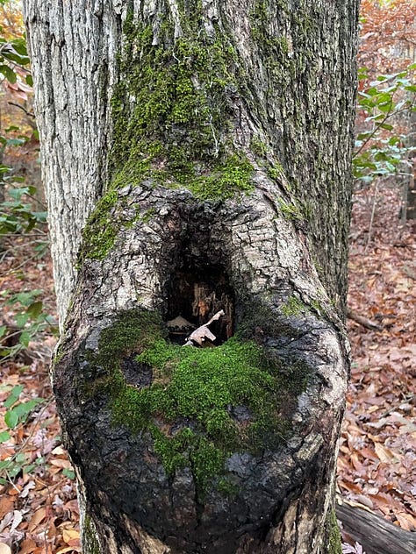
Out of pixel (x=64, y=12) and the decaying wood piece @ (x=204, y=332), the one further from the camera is pixel (x=64, y=12).
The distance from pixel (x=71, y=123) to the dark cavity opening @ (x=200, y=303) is thirty-three centimetres.
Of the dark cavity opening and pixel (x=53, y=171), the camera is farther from pixel (x=53, y=171).
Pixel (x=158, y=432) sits sixty centimetres from the camera.
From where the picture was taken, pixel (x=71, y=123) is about eighty-nine centimetres away.
